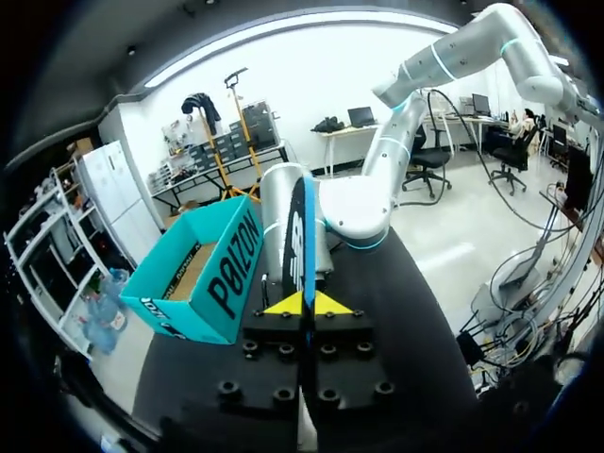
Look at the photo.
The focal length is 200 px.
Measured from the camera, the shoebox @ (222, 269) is 38 cm away.
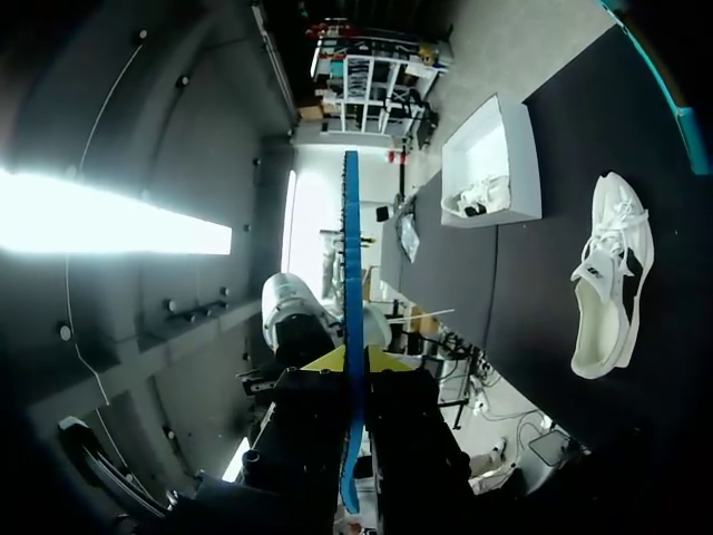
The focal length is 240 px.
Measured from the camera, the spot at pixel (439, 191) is 104 cm away.
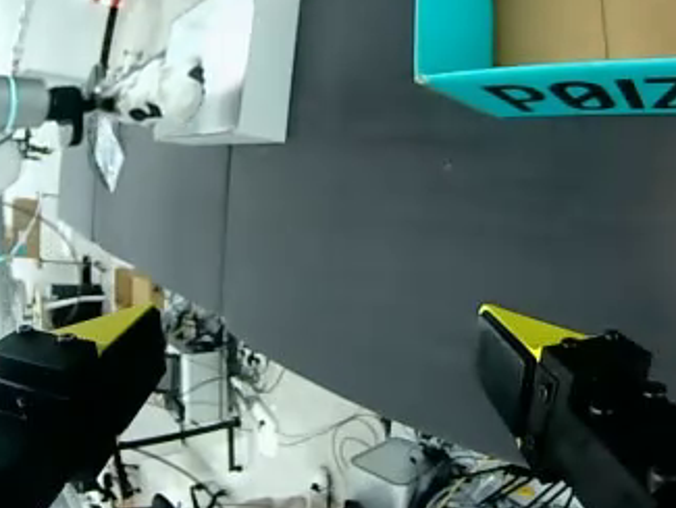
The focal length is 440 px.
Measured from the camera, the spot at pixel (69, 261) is 406 cm away.
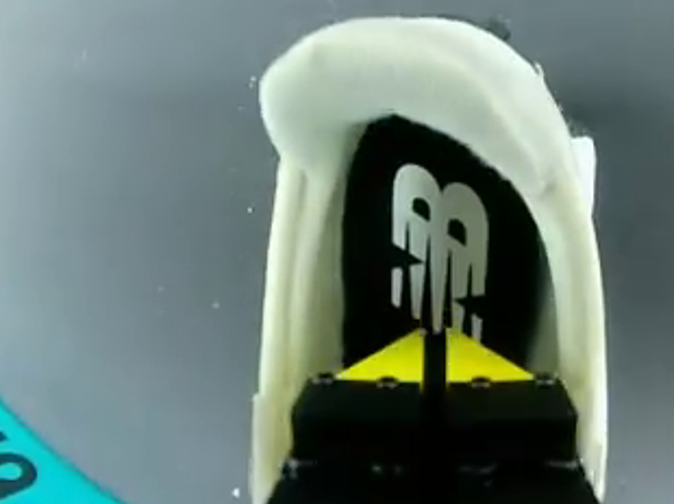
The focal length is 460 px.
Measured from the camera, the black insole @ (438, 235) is 12 cm away.
